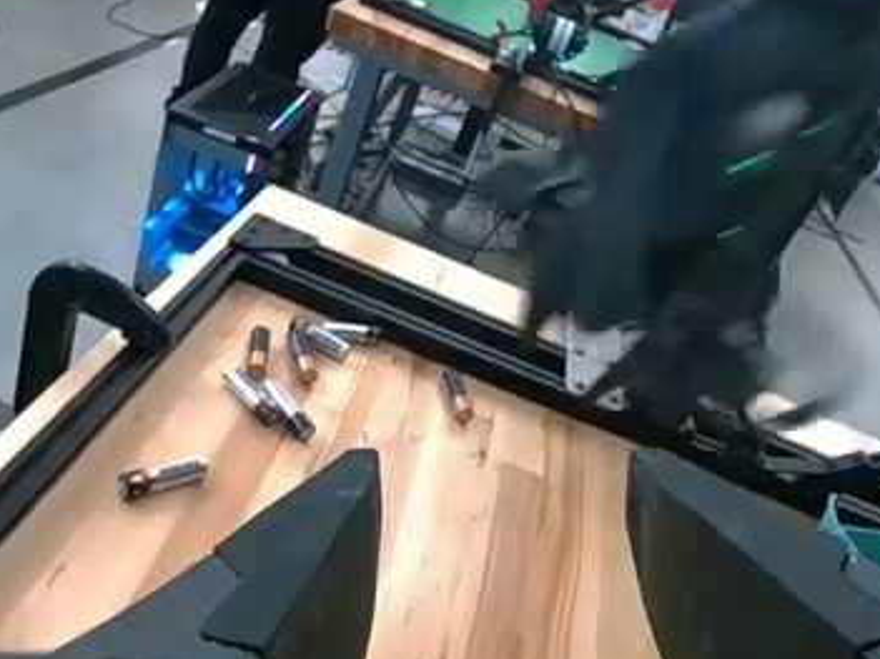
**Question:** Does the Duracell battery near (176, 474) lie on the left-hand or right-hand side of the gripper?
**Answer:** Left

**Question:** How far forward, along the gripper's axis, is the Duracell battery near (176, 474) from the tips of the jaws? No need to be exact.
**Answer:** 312 mm

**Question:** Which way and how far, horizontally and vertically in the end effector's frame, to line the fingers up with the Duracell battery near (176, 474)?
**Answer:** 162 mm left, 170 mm down

